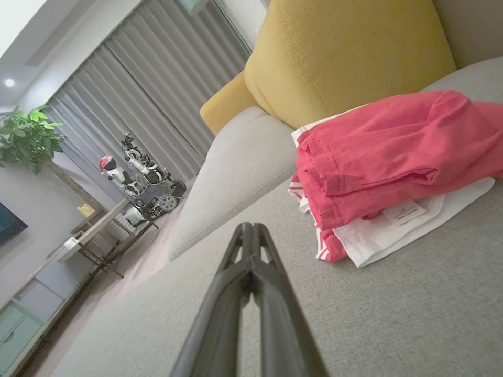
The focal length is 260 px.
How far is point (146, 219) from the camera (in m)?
3.134
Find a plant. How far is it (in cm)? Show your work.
Position in the image: (26, 135)
Edges: (26, 113), (28, 168)
Span in the image = √((28 - 26)² + (168 - 113)²) = 55 px
Physical span ≈ 60.5 cm
Distance from the camera = focal length × physical span / span in the image = 260 × 60.5 / 55 = 286.0 cm
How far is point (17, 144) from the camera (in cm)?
272.6
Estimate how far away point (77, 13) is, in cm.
273.3
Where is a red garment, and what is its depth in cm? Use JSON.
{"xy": [419, 143], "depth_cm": 21.2}
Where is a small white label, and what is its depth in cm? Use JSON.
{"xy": [408, 210], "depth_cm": 22.2}
